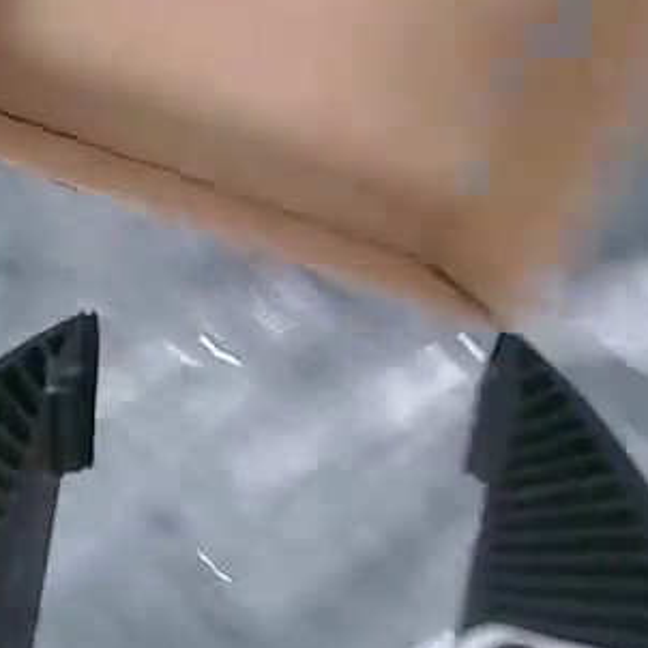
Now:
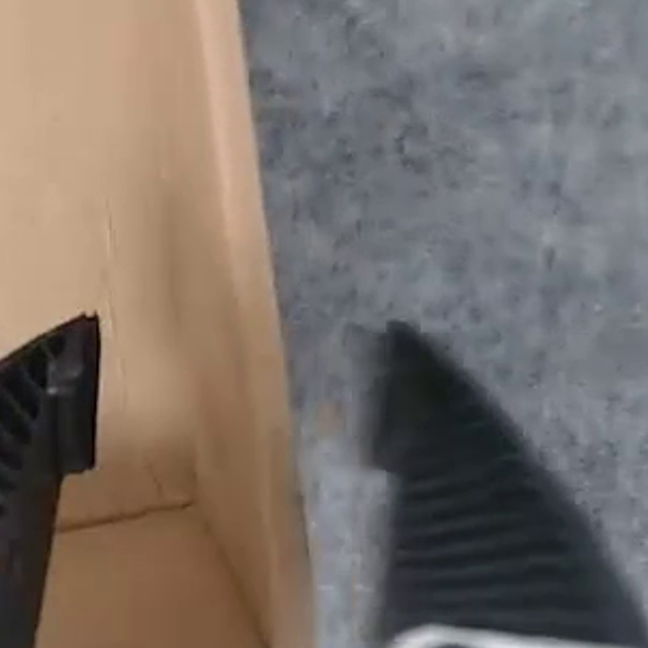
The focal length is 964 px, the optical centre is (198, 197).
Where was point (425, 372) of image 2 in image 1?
on the gripper
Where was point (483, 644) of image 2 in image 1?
on the gripper
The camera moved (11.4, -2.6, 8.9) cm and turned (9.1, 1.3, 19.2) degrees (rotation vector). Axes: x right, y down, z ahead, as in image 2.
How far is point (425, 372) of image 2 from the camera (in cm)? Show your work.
In image 1: it moves with the camera, so can't triangulate
Depth by eye ≈ 12.1 cm
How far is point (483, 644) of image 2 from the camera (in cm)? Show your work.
In image 1: it moves with the camera, so can't triangulate
Depth by eye ≈ 7.9 cm
